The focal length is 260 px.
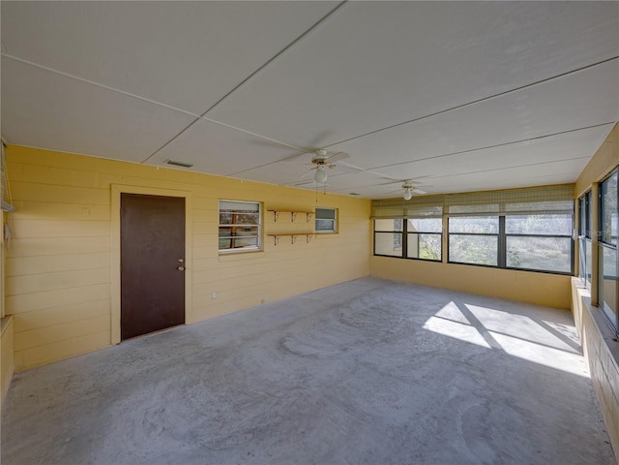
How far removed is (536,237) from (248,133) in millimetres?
5939

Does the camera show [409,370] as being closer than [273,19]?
No

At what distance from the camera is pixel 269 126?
2.12 m

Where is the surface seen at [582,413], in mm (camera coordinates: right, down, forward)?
(2276, 1503, 2133)

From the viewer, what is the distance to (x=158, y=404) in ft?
7.28

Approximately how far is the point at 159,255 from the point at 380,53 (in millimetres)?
3689

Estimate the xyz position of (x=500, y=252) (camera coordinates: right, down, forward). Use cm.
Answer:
(415, 43, 556)

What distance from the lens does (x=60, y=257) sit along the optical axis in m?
2.91

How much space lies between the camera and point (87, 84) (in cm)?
151

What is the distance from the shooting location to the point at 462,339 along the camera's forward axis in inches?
136

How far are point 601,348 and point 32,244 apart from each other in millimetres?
5587

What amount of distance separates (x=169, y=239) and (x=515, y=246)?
661 centimetres

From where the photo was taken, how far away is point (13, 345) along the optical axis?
2.62 m

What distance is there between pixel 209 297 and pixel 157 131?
110 inches

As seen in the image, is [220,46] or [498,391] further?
[498,391]

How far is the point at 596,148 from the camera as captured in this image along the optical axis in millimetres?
2660

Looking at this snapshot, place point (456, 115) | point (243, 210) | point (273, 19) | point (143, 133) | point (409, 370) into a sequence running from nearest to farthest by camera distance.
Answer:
point (273, 19)
point (456, 115)
point (143, 133)
point (409, 370)
point (243, 210)

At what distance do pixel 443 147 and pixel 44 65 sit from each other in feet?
10.1

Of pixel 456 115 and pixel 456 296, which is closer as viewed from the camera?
pixel 456 115

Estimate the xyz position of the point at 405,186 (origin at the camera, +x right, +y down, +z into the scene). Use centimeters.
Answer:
(174, -83, 464)

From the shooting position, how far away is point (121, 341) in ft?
11.0

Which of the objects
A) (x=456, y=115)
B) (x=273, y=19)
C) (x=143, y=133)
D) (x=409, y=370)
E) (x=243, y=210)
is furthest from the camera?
(x=243, y=210)

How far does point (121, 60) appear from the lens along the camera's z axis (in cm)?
129
